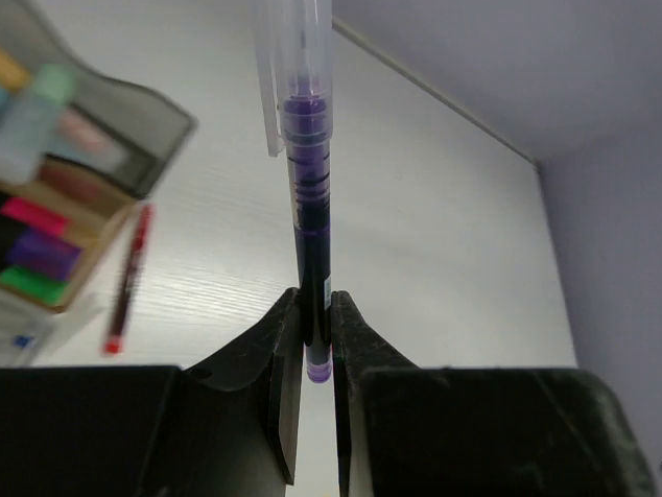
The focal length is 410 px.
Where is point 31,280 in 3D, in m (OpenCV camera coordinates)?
(-0.178, 0.019, 0.242)

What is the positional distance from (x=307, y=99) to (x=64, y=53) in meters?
0.268

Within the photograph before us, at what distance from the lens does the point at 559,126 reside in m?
0.821

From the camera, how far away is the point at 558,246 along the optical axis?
0.870 meters

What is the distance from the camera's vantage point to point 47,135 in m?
0.248

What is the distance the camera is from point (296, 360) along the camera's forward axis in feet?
0.382

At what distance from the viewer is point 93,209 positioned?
0.967 ft

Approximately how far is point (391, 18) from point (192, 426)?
0.657m

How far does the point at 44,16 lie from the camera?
318 millimetres

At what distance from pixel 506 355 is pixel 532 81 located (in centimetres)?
47.1

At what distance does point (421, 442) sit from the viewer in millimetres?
30

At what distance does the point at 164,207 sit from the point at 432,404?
33.8cm

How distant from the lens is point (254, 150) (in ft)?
1.343

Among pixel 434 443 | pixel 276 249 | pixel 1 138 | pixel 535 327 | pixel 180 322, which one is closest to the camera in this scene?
pixel 434 443

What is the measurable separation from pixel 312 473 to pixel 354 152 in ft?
1.157

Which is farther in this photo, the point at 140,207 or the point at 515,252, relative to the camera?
the point at 515,252

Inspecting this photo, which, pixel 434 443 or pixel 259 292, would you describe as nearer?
pixel 434 443

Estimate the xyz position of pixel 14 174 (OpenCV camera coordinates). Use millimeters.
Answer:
(-170, -40, 219)

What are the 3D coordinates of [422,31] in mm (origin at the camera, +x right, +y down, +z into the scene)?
(137, -325, 612)

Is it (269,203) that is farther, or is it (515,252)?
(515,252)

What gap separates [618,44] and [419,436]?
822 mm

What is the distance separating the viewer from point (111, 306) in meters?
0.288

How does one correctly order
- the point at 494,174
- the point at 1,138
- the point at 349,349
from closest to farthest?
the point at 349,349
the point at 1,138
the point at 494,174
